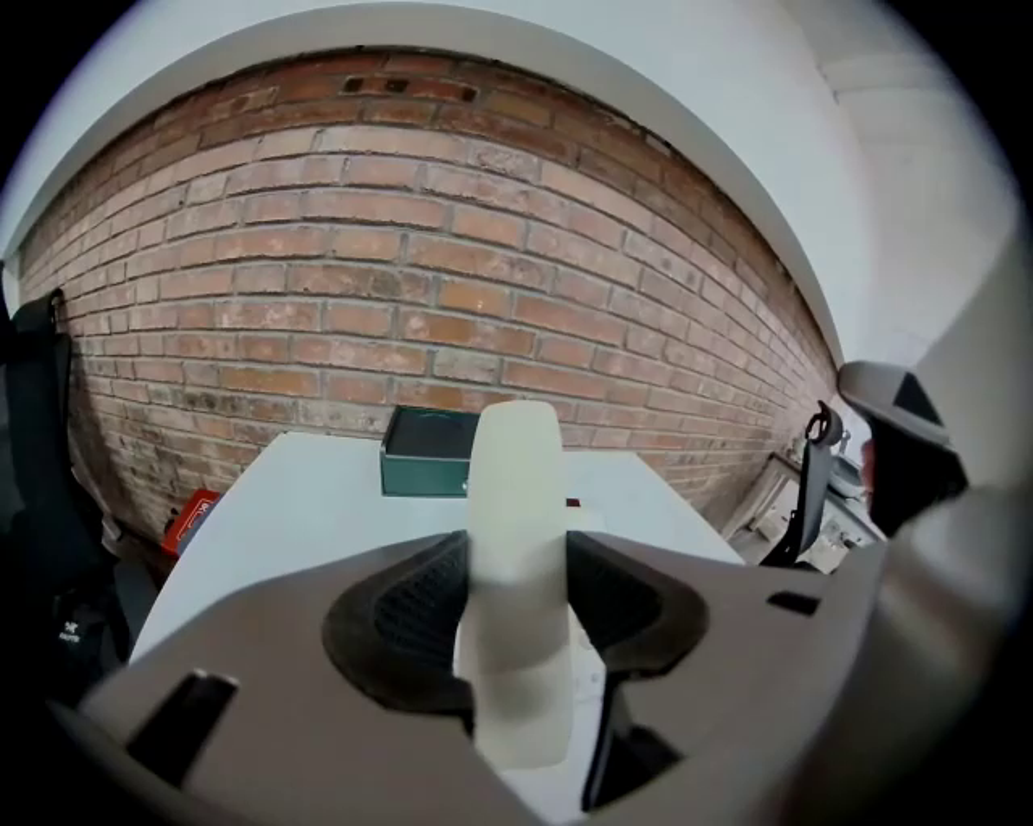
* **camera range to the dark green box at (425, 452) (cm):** 32.1
